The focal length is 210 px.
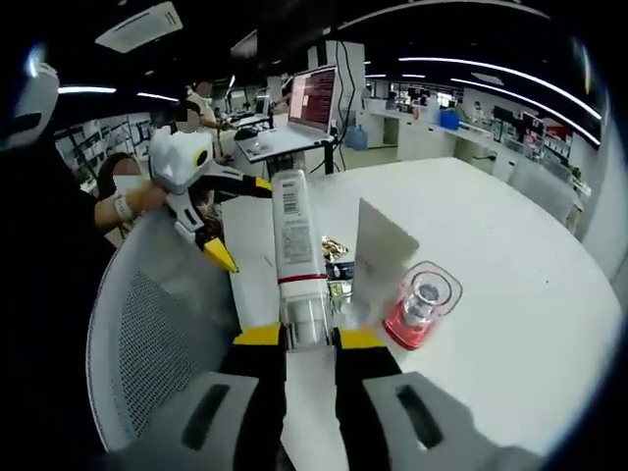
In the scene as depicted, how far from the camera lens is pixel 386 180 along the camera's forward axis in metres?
0.623

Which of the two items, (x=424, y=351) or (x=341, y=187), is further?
(x=341, y=187)

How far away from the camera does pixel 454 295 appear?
26.3 cm

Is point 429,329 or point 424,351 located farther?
point 424,351

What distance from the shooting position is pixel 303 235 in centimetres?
12.2

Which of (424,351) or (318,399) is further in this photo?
(424,351)

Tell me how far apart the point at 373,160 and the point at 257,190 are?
2978 millimetres

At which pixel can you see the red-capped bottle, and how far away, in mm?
[423,305], 105 mm

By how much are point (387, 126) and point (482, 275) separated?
12.207 ft

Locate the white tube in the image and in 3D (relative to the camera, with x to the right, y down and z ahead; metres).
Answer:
(296, 257), at (-0.008, 0.013, 0.116)

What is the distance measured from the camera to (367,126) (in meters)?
3.180

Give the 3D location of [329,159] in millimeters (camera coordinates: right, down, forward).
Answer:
(68, -301, 781)

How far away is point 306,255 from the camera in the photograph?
11.6 cm

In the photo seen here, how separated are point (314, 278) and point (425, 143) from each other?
2.907 metres

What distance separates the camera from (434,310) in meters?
0.099

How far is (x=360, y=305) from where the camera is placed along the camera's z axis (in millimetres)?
151

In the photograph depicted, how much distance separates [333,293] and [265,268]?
0.130m

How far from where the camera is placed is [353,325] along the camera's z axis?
0.142m

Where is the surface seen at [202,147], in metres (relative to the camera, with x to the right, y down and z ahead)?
(-0.131, -0.105, 0.207)
